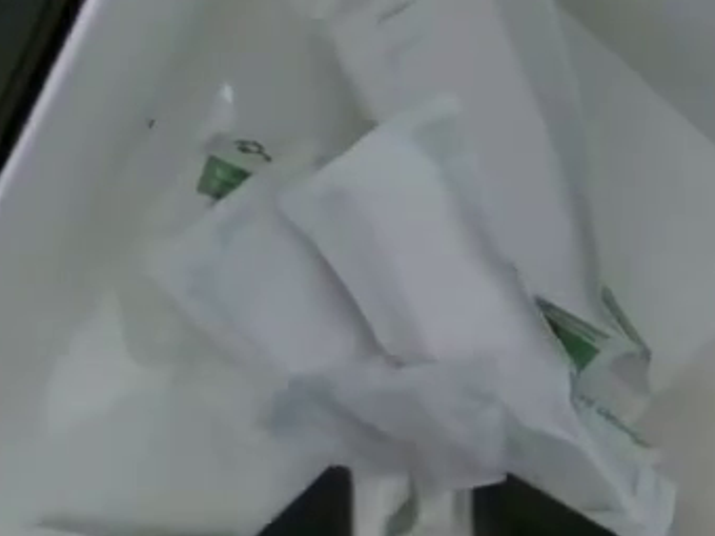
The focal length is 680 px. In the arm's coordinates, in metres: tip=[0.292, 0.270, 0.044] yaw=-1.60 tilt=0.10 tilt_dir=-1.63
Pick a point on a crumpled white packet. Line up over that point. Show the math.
Crumpled white packet: at (400, 320)
Spot straight below the gripper: (396, 458)
Offset right in the image ≈ 0.000 m
Offset up in the image ≈ 0.025 m
Image right, in the arm's axes = (cos(yaw), sin(yaw)) = (cos(-1.60), sin(-1.60)) = (-0.029, -1.000)
Image up, in the arm's axes = (-sin(yaw), cos(yaw)) = (1.000, -0.029)
Move = offset right · image right + offset up · image up = 0.000 · (-0.029, -1.000) + 0.025 · (1.000, -0.029) = (0.025, -0.001) m
New position = tip + move = (0.292, 0.270) + (0.025, -0.001) = (0.317, 0.269) m
Distance to move = √(0.025² + (-0.001)²) = 0.025 m
Lined up before moving (within 0.02 m)? 0.025 ≥ 0.02, so no
